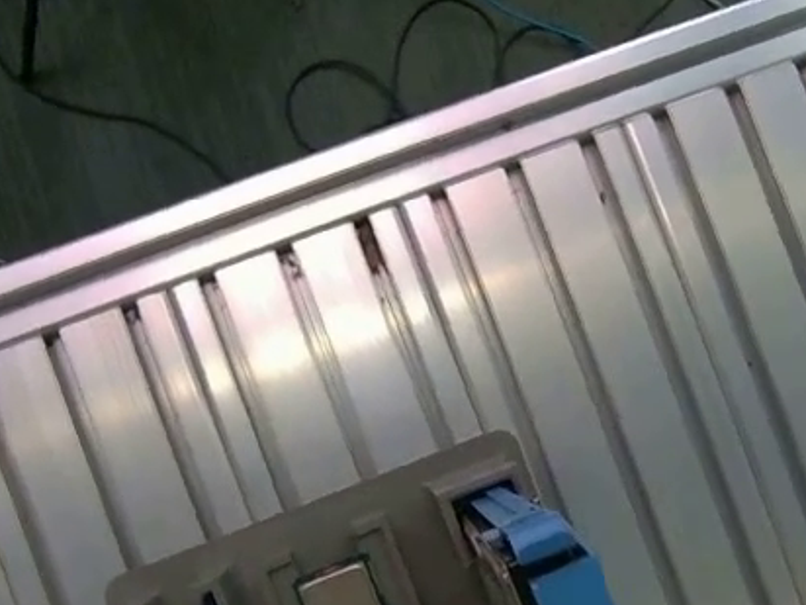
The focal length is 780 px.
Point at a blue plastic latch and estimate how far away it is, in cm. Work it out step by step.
Location: (562, 572)
Opposite edges: (525, 584), (587, 550)
Span in the image = sqrt((587 - 525)^2 + (584 - 550)^2) = 71 px
True span: about 2.1 cm
Distance from the camera = focal length * true span / span in the image = 780 * 2.1 / 71 = 23.1 cm
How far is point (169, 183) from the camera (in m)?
1.206
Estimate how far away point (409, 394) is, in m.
0.378
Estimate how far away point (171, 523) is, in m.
0.372
